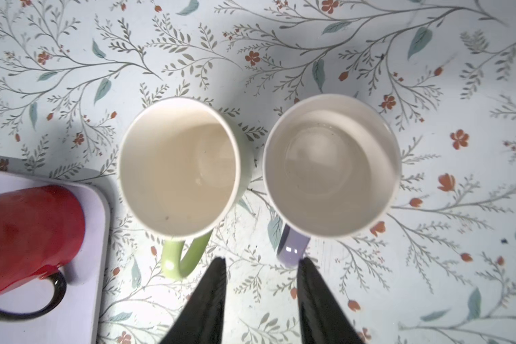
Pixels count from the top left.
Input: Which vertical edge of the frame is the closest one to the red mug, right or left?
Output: left
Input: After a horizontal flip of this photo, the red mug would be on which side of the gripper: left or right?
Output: right
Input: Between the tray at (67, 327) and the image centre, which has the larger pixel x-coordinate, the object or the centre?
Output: the centre
